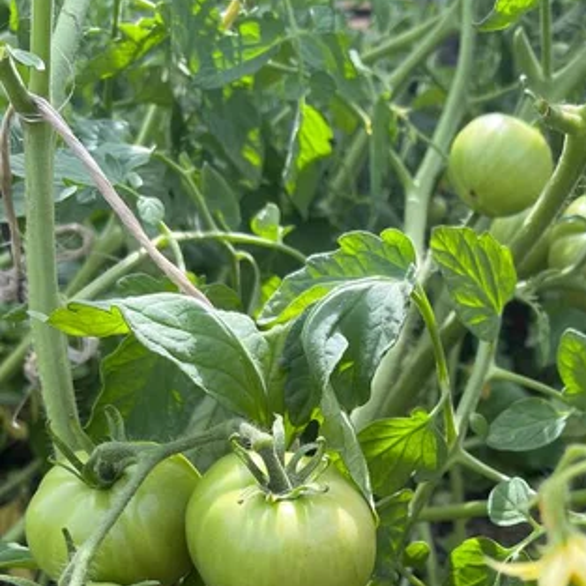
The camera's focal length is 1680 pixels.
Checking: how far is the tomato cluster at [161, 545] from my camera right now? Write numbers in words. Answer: sixty-five centimetres
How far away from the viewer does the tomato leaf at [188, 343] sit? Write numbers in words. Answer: sixty centimetres
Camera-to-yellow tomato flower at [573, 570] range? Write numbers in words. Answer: forty-four centimetres
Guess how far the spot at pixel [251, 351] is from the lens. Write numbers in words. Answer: sixty-two centimetres
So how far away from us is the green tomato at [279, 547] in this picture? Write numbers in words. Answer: sixty centimetres
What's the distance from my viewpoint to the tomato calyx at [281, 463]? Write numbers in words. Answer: sixty centimetres
